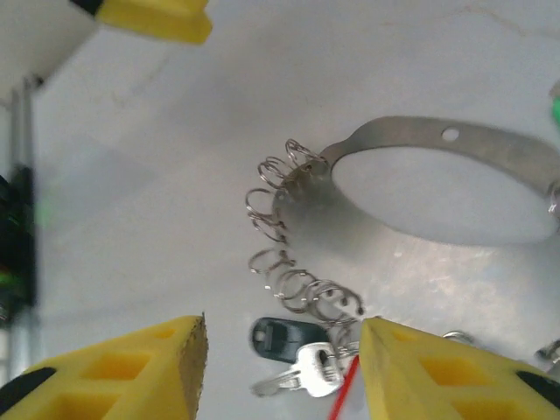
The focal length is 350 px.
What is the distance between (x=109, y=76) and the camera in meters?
0.41

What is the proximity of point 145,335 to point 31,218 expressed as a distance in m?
0.39

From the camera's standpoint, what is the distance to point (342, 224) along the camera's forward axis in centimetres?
19.7

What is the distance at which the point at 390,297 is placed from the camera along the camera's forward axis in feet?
0.56

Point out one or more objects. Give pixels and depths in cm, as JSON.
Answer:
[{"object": "silver key", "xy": [306, 367], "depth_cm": 17.6}]

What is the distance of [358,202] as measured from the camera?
198 millimetres

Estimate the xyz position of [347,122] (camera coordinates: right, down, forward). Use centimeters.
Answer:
(4.5, -5.7, 22.1)

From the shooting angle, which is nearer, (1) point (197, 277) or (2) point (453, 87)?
(2) point (453, 87)

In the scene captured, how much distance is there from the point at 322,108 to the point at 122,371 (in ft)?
0.66

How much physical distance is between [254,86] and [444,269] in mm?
197

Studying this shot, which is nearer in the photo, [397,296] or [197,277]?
[397,296]

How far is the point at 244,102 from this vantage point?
0.28m

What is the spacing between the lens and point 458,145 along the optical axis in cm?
18.1

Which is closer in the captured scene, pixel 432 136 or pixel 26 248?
pixel 432 136

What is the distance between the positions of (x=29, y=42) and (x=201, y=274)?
52.2 cm

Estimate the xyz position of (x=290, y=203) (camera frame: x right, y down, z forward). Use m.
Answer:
(0.008, -0.004, 0.219)

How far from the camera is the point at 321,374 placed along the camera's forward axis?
0.17m

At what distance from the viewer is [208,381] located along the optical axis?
205mm
